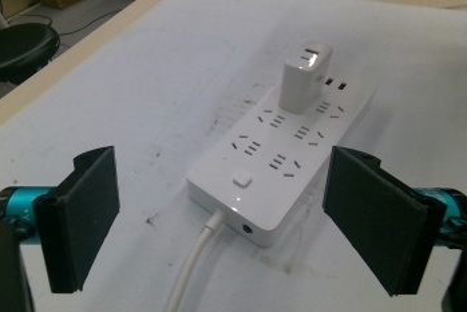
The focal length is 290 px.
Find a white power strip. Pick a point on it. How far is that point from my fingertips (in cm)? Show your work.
Where the fingertips would meet: at (220, 180), depth ~ 11.4 cm
White power strip: at (250, 178), depth ~ 23.5 cm
Forward = object depth - fingertip depth = 23.5 - 11.4 = 12.1 cm
Right of the fingertips ~ 3.5 cm
Down from the fingertips ~ 0.7 cm
Distance = sqrt(forward**2 + right**2 + down**2) = sqrt(12.1**2 + 3.5**2 + 0.7**2) = 12.6 cm
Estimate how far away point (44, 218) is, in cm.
7.0
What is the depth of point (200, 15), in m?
0.495
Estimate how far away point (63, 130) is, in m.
0.340
